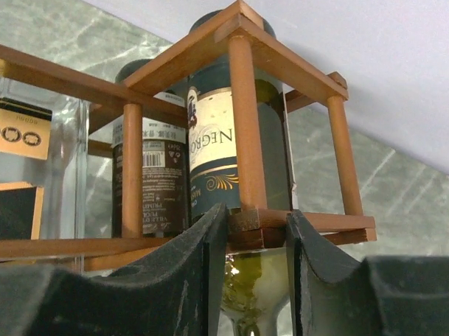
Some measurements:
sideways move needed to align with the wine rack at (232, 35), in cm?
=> left: 1.6 cm
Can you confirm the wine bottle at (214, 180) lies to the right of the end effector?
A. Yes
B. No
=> B
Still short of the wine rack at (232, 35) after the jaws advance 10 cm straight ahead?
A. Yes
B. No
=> B
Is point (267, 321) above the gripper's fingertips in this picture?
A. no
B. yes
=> A
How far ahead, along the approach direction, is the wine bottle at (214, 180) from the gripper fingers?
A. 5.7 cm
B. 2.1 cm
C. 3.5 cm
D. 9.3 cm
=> C
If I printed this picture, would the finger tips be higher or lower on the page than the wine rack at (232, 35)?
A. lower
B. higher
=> A
